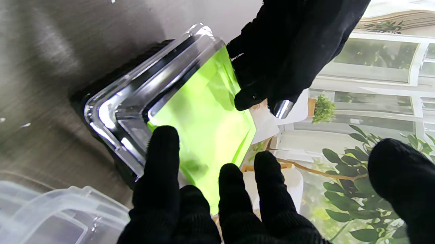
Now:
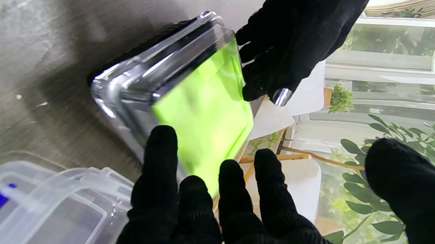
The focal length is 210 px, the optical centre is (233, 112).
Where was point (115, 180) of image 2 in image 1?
[95, 199]
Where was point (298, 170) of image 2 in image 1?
hidden
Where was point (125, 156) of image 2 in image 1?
[106, 171]
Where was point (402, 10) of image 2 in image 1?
[384, 22]
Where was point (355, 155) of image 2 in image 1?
[335, 165]
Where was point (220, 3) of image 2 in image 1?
[205, 21]
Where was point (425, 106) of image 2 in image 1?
[402, 117]
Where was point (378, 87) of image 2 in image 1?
[359, 98]
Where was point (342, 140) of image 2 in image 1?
[323, 150]
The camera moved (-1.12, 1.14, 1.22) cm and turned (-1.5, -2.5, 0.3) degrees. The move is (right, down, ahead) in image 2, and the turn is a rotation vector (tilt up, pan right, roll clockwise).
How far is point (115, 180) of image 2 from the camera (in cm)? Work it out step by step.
In image 1: (95, 199)
Lens distortion: small
With the camera's turn undone = (95, 199) rotated by (1.5, 2.5, -0.3) degrees = (110, 191)
Disparity in y = 191 − 180 = 11 px
Pixels from centre = 191 − 112 = 79 px
Depth = (focal length × move down − pixels from centre × move ahead) / disparity = (210 × 1.14 − 79 × 1.22) / 11 = (239.4 − 96.38) / 11 = 143.02 / 11 = 13.0 cm
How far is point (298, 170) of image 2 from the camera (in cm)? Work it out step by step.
In image 1: hidden, so can't triangulate
Depth ≈ 43.8 cm
